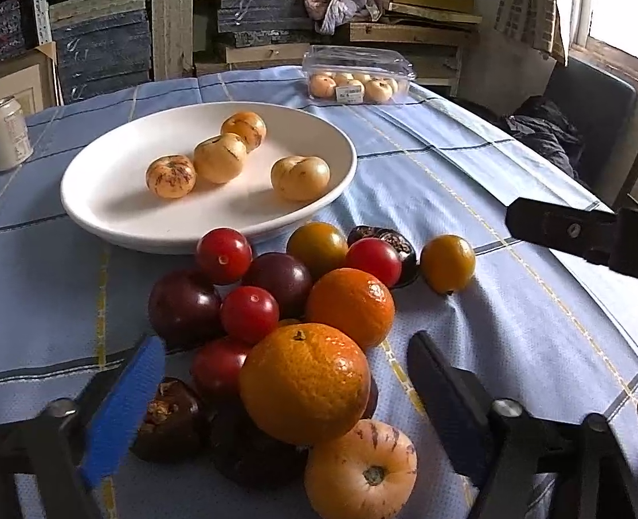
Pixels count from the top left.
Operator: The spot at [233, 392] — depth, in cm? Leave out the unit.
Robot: 14.7
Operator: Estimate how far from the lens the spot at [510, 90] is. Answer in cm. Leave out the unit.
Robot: 135.0
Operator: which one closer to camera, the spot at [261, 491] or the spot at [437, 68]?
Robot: spot at [261, 491]
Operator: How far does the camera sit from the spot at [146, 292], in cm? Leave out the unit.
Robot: 20.5
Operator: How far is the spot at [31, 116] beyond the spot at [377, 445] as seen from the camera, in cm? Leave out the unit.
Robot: 33.8
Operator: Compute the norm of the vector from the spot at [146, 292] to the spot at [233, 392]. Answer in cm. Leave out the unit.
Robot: 10.0
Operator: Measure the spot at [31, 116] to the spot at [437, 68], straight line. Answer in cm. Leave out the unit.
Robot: 162.5
